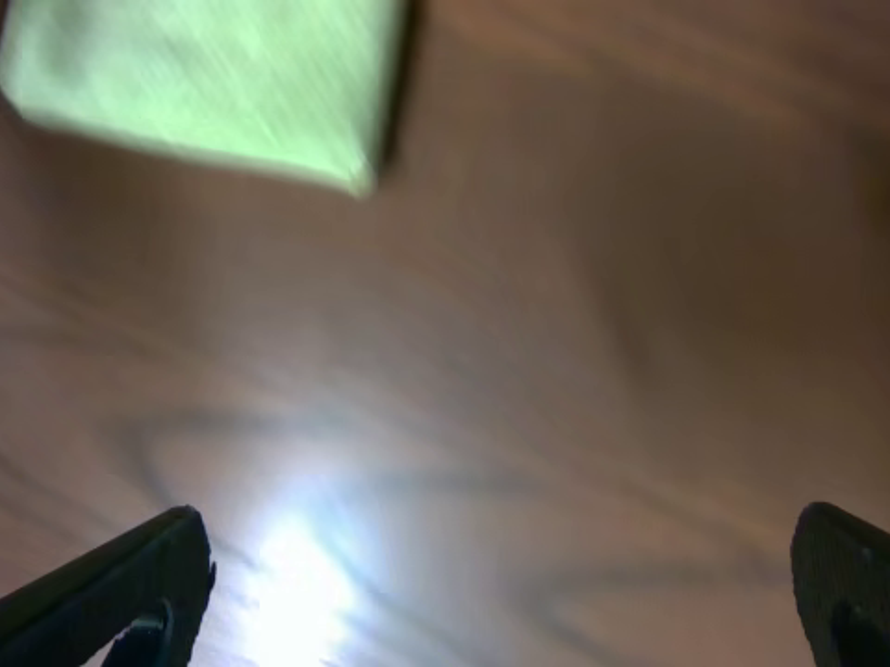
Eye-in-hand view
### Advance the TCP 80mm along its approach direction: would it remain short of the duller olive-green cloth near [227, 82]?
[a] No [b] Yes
[b] Yes

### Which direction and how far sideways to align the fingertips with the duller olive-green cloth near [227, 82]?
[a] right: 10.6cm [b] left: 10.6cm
[b] left: 10.6cm

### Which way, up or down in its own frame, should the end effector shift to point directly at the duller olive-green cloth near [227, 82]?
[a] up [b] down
[a] up

